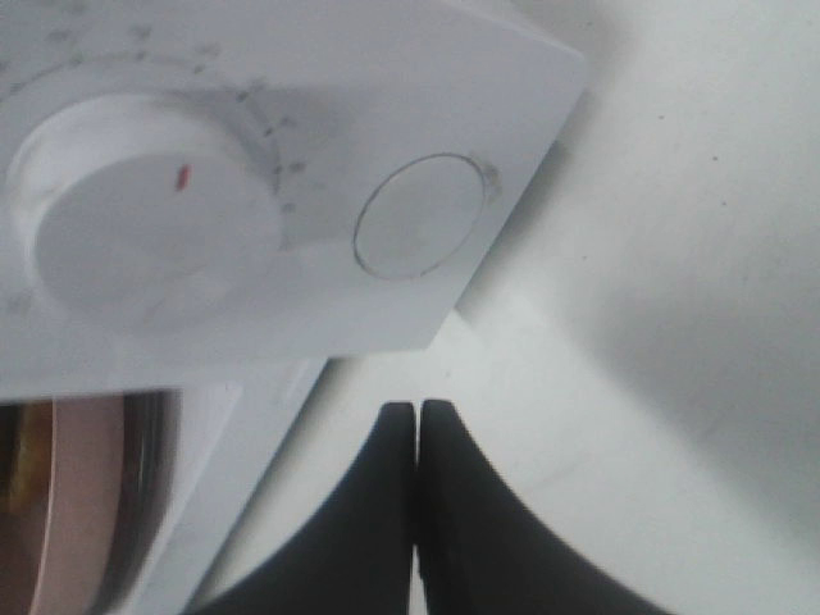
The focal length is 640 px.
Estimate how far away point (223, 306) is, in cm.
13.3
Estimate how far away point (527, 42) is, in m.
0.13
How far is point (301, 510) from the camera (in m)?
0.26
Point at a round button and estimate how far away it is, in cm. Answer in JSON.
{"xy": [417, 221], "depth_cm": 14.6}
